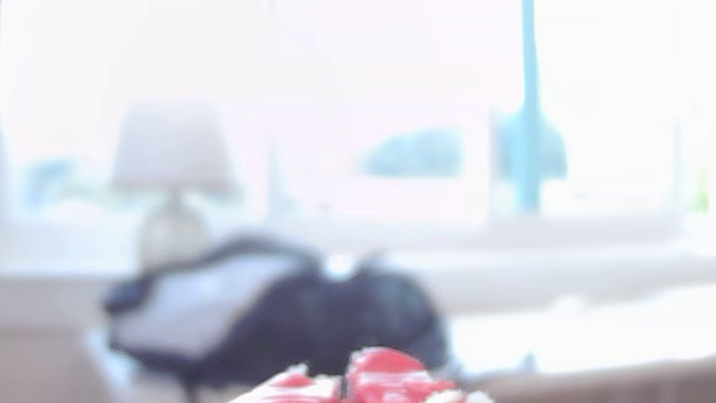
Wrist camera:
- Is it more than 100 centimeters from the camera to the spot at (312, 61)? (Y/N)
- Y.
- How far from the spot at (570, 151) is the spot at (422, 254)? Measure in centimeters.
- Roughly 35.7 centimeters.
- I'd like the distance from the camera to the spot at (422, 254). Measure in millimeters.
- Roughly 1935 millimeters.
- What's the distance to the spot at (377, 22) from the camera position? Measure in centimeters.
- Roughly 189.8 centimeters.
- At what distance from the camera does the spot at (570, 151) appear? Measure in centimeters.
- Roughly 202.5 centimeters.
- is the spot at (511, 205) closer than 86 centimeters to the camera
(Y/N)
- N.
